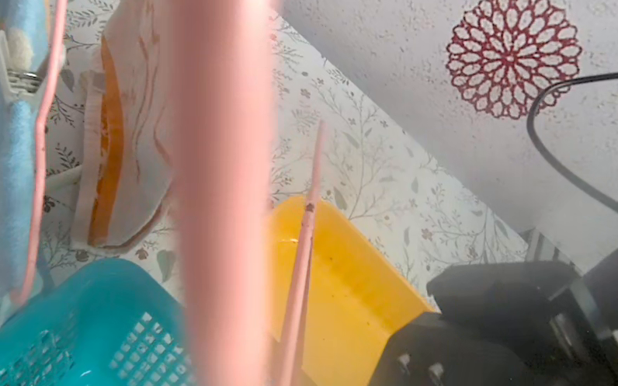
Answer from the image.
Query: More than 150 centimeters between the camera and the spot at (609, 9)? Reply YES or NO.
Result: NO
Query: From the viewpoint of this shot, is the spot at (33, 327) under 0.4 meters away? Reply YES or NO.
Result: YES
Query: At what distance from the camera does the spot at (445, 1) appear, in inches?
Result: 29.7 inches
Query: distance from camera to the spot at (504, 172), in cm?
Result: 83.5 centimeters
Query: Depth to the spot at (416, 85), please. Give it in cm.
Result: 83.4 centimeters
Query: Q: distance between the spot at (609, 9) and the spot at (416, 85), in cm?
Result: 26.8 centimeters
